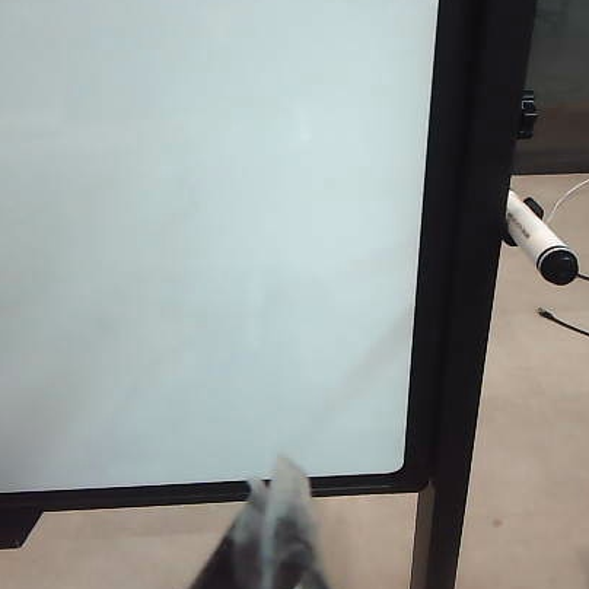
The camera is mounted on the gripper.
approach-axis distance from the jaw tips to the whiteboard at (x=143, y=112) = 211 millimeters.
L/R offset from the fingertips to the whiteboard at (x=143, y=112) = 77 millimeters left.
